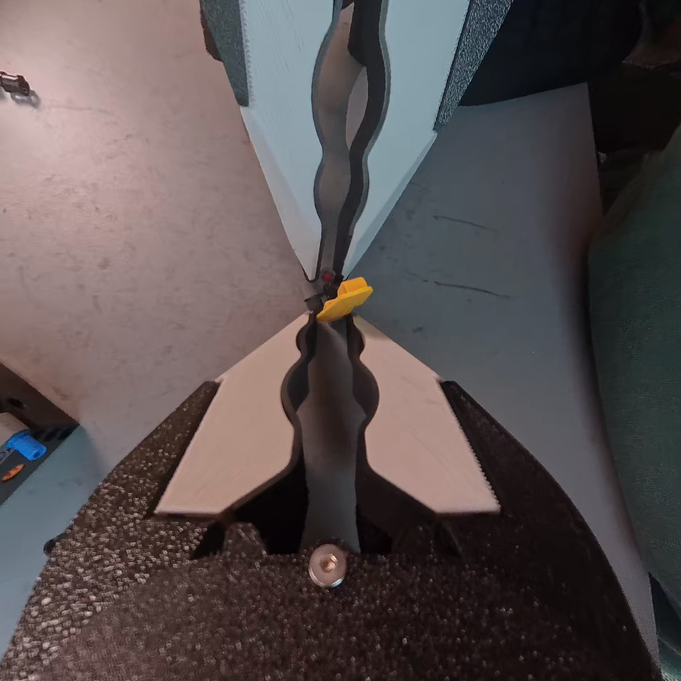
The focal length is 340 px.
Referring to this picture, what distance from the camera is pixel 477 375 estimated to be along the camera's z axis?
0.542 ft

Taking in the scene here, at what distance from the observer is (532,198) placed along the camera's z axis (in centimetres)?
19.5

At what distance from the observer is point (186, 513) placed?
0.203 feet

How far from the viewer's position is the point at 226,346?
147 mm

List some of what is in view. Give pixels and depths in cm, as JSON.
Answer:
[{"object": "small black plastic connectors", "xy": [14, 84], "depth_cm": 14.9}]

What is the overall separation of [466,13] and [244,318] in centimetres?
12.6

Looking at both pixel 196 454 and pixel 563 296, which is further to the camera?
pixel 563 296

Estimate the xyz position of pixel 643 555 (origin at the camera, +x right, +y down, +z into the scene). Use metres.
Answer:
(0.136, 0.097, 0.149)

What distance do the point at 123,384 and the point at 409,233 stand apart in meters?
0.150

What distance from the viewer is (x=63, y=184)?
0.149 m

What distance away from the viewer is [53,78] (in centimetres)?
15.9

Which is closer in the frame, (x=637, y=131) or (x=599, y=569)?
(x=599, y=569)

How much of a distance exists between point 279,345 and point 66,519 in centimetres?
10.5

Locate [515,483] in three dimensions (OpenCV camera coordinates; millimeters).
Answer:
(36, 29, 68)

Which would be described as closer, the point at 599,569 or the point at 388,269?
the point at 599,569

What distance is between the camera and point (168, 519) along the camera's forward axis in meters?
0.061

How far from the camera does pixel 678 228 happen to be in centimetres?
14.0

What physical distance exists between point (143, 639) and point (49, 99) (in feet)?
0.710
